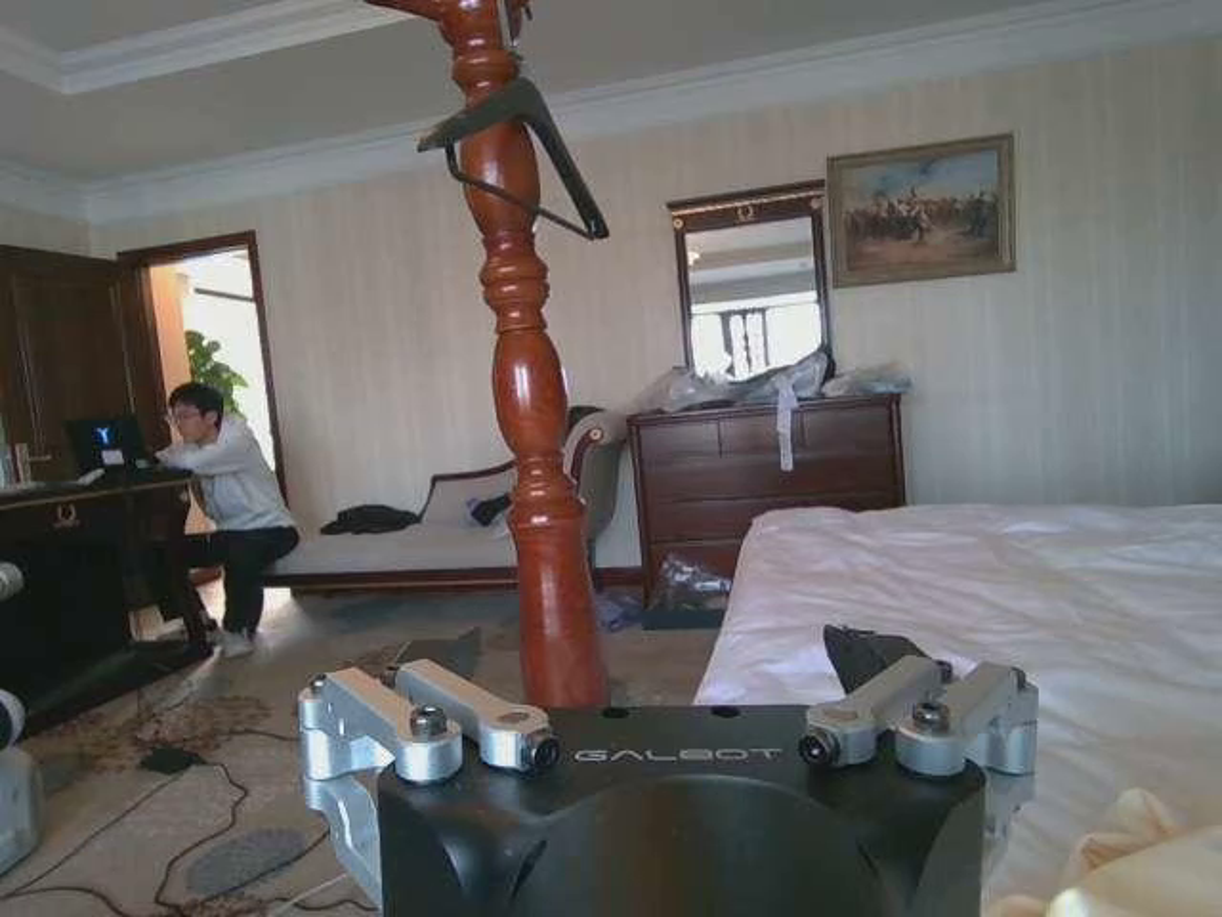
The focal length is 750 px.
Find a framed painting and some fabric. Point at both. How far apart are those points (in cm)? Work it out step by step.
Framed painting: pixel (919, 211), depth: about 351.2 cm
Fabric: pixel (239, 488), depth: about 340.3 cm
Offset in the image plane: about 339.1 cm
Depth offset = 351.2 - 340.3 = 10.9 cm
Distance = sqrt(offset in the image plane^2 + depth offset^2) = sqrt(339.1^2 + 10.9^2) = 339.3 cm
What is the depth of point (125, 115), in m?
3.585
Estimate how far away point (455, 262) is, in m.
4.047
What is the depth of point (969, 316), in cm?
351.8
